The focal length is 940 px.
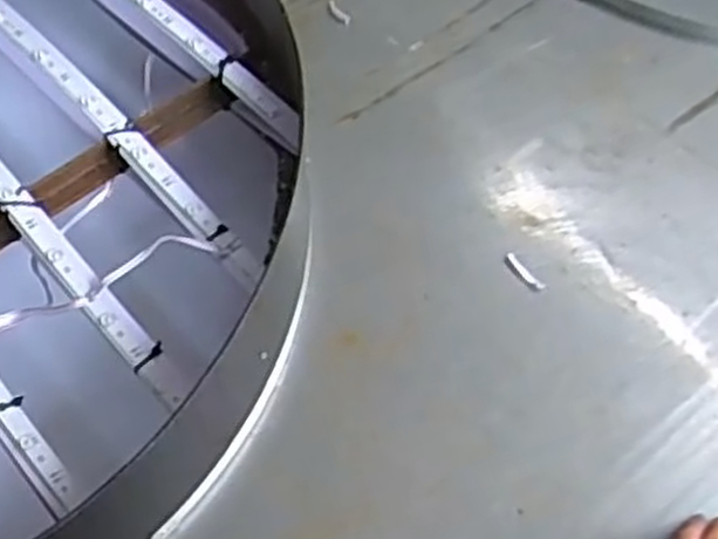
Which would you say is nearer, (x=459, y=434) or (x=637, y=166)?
(x=459, y=434)

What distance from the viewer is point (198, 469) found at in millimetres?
755

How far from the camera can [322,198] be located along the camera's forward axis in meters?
0.94

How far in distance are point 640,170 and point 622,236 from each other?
0.09 metres

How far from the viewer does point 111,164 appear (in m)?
0.85

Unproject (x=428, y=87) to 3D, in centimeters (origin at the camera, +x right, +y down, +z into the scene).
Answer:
(7.4, -20.1, 105.4)

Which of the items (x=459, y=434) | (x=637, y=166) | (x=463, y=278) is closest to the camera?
(x=459, y=434)

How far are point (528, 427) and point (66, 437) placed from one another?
15.43 inches

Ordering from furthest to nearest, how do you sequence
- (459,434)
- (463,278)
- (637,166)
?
(637,166) > (463,278) > (459,434)

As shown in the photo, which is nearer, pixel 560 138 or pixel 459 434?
pixel 459 434

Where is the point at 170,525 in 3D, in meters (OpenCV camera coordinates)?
(-0.155, 0.211, 0.754)

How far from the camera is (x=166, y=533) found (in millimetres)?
748

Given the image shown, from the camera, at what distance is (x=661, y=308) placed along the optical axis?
88.6 cm

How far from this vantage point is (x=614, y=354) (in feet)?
2.79

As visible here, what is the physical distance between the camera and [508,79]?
1.08m

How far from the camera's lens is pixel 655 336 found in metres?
0.86

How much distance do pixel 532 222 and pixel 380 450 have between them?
304 millimetres

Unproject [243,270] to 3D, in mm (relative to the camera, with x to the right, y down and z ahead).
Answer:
(-100, 1, 795)

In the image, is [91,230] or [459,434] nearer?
[459,434]

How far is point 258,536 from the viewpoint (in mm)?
745

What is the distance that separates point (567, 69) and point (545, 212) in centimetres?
22.1

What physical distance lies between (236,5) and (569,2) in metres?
0.42

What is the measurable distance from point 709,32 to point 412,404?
0.62 m
